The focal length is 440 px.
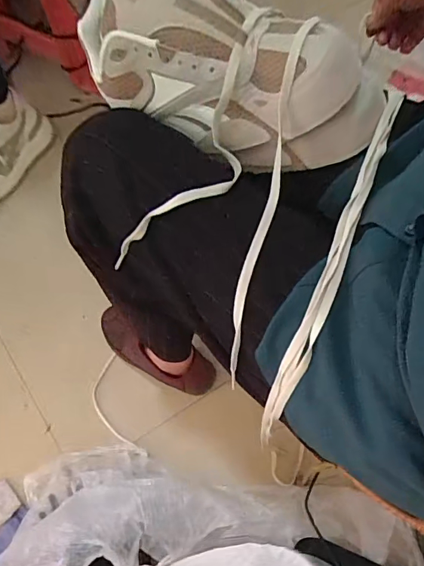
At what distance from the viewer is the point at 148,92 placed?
1.486 ft

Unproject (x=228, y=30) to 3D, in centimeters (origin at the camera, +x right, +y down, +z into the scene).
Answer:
(1.8, -19.9, 43.3)

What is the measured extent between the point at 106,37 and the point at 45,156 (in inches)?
26.68

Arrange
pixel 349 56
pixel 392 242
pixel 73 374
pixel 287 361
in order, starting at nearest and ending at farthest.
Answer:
pixel 392 242 → pixel 287 361 → pixel 349 56 → pixel 73 374

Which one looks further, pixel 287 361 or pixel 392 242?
pixel 287 361

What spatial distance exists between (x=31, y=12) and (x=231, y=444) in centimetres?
95.3

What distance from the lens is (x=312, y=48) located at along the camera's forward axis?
1.315ft

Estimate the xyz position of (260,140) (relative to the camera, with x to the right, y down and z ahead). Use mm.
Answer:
(48, -121, 446)

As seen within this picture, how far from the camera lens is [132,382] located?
2.681 ft

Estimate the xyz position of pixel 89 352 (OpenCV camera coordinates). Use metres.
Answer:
(-0.246, 0.154, 0.903)

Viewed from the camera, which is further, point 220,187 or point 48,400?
point 48,400

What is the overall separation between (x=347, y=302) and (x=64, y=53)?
1.006 meters

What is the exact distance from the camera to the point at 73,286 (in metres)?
0.941

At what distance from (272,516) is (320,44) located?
60.2cm

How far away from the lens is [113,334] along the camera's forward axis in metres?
0.816

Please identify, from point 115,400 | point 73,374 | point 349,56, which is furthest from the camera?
point 73,374

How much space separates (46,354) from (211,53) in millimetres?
684

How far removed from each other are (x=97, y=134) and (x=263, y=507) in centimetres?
56.7

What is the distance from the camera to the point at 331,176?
437mm

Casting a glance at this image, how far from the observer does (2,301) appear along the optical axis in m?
0.982

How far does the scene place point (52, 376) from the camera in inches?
35.49

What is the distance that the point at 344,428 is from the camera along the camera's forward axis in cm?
32.7
